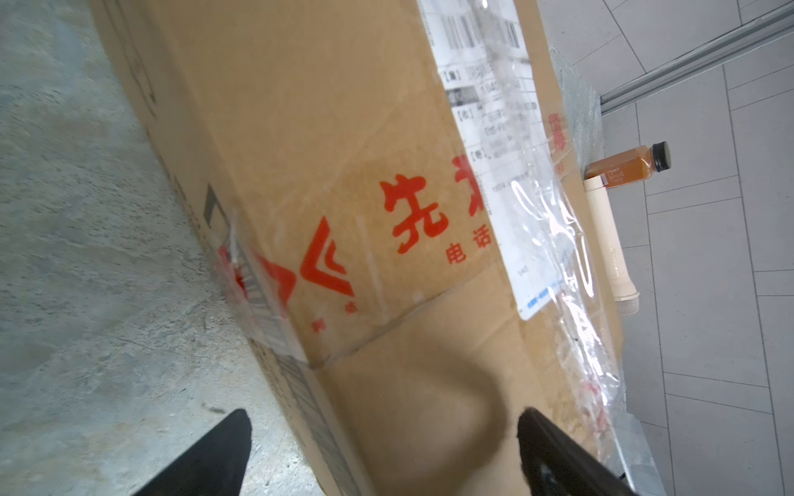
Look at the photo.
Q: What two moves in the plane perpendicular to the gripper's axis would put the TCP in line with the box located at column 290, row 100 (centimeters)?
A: 2.2 cm to the left, 9.1 cm up
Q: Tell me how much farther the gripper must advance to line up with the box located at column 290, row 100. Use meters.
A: 0.018 m
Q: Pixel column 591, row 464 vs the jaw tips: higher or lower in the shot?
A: lower
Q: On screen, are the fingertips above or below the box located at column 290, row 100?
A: below
